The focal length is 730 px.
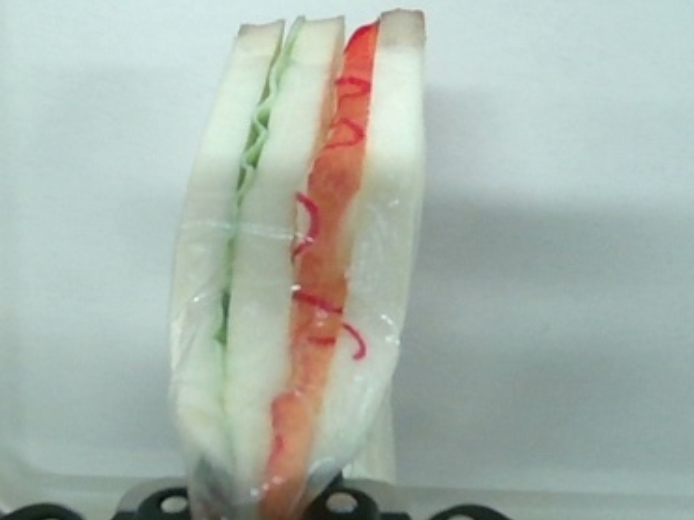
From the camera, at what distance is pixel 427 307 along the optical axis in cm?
29.3

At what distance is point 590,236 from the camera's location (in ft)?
0.942

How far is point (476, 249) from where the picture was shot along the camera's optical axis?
0.287m

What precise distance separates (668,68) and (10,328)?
276mm

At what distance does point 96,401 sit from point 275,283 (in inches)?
7.23

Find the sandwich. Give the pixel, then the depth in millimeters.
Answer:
[302, 300], 147 millimeters

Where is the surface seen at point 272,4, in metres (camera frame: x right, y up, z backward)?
(-0.027, 0.094, -0.260)

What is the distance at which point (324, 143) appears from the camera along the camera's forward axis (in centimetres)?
16.8

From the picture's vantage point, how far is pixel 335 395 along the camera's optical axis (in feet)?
0.461

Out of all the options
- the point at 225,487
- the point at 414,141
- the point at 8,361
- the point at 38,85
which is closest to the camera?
the point at 225,487

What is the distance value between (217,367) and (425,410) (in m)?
0.178

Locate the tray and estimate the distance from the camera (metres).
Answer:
(629, 131), 0.277 metres

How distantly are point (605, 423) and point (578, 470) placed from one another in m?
0.024

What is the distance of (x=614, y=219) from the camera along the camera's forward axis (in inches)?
11.24

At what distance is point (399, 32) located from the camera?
19.1 cm

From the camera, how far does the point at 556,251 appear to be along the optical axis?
288mm

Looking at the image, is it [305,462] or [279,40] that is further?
[279,40]

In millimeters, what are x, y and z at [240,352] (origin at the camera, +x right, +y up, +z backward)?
(-21, -18, -143)

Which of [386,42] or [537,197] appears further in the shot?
[537,197]
